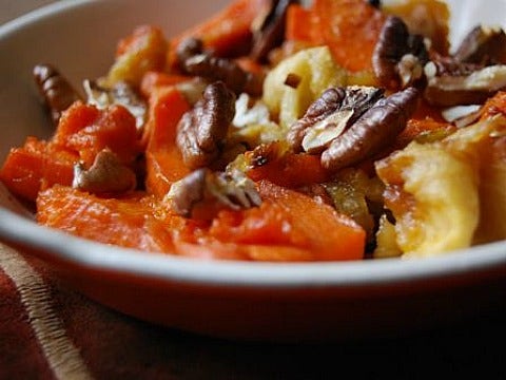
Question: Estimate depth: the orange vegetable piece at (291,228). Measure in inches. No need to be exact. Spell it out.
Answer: Twelve inches

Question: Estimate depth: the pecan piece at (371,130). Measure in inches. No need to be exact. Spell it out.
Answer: Twelve inches

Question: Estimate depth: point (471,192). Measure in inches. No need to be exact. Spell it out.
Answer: Twelve inches

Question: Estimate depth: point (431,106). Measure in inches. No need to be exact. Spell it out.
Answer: Fourteen inches

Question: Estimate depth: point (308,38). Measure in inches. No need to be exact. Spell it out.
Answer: Sixteen inches

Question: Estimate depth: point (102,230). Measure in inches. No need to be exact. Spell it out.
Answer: Twelve inches

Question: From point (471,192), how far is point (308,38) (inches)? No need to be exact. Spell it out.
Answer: Five inches

